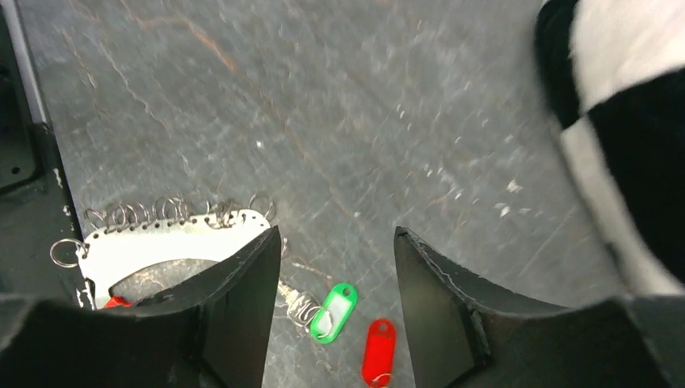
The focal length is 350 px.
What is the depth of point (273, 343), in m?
0.27
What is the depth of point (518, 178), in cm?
30.9
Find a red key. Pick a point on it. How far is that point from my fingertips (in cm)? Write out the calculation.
Where the fingertips would meet: at (337, 234), depth ≈ 15.0 cm
Red key: at (379, 353), depth ≈ 26.2 cm
Ahead = object depth − fingertip depth = 26.2 − 15.0 = 11.2 cm
Right of the fingertips ≈ 3.1 cm
Down from the fingertips ≈ 10.3 cm
Straight-line distance = √(ahead² + right² + down²) = √(11.2² + 3.1² + 10.3²) = 15.5 cm
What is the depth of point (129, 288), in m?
0.27
